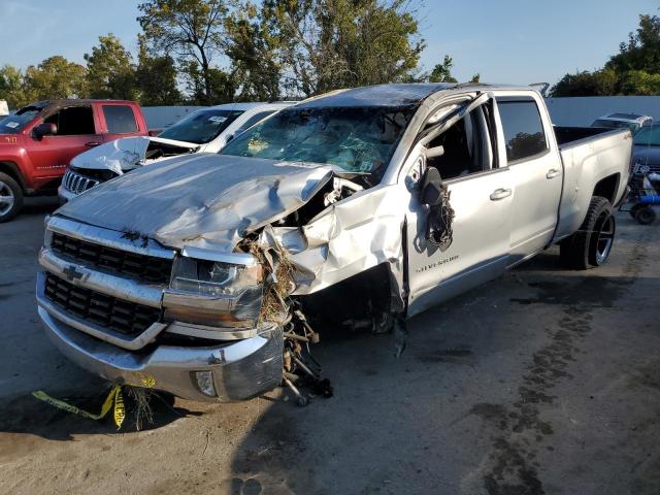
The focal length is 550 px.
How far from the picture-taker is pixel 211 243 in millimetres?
2664

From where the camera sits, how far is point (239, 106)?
8.42 metres

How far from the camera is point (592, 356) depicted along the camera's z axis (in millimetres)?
4070

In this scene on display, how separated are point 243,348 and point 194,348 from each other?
0.24 meters

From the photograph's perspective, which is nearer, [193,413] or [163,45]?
[193,413]

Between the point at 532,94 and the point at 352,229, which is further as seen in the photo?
the point at 532,94

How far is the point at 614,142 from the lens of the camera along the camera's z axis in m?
5.99

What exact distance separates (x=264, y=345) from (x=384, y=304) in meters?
1.08

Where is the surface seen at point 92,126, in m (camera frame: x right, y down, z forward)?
(-4.10, -2.09, 9.57)

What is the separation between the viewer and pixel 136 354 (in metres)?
2.76

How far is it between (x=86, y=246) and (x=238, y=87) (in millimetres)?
30076

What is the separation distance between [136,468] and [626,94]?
35.6m

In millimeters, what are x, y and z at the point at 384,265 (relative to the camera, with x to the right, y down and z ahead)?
(332, 111, 3400)

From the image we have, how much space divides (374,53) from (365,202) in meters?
17.4

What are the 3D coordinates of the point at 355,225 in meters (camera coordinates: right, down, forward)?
(0.15, -0.13, 3.20)

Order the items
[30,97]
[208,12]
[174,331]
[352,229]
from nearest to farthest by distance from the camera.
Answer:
1. [174,331]
2. [352,229]
3. [208,12]
4. [30,97]

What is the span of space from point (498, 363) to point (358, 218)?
1611mm

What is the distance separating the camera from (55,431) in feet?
10.2

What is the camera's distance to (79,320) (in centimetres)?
302

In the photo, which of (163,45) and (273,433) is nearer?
(273,433)

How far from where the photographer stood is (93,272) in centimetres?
288

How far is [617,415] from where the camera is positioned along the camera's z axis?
10.8 ft

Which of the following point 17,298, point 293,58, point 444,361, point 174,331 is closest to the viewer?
point 174,331
